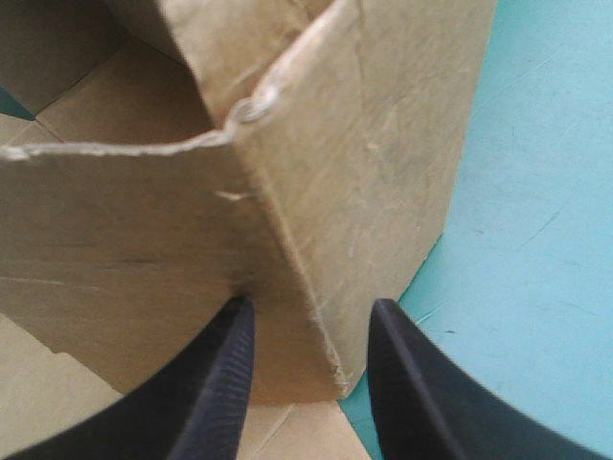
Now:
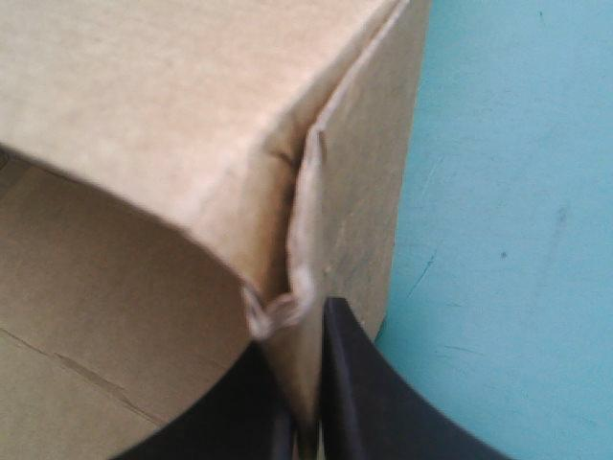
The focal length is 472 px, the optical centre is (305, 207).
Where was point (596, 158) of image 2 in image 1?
out of view
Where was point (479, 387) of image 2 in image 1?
[589, 347]
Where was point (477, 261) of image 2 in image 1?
[606, 225]
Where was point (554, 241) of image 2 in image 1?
out of view
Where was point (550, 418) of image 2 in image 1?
out of view
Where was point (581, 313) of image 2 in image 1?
out of view
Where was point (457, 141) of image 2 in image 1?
[601, 104]
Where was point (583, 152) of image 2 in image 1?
out of view
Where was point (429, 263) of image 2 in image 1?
[552, 218]
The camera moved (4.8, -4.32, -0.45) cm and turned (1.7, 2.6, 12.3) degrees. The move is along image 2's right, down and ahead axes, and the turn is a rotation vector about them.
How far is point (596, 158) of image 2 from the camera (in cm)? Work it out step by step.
In image 1: out of view, so can't triangulate
Depth ≈ 25.8 cm
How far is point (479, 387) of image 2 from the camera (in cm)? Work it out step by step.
In image 1: (589, 347)
Lens distortion: small
Without the rotation = (589, 347) rotated by (-1.7, -2.6, -12.3) degrees = (587, 298)
Shift in x = 587 - 479 = 108 px
Pixels from centre = 587 - 305 = 282 px
Depth = (focal length · move right - pixels from centre · move ahead) / shift = (472 · 4.8 - 282 · (-0.45)) / 108 = (2265.6 - (-126.9)) / 108 = 2392.5 / 108 = 22.2 cm
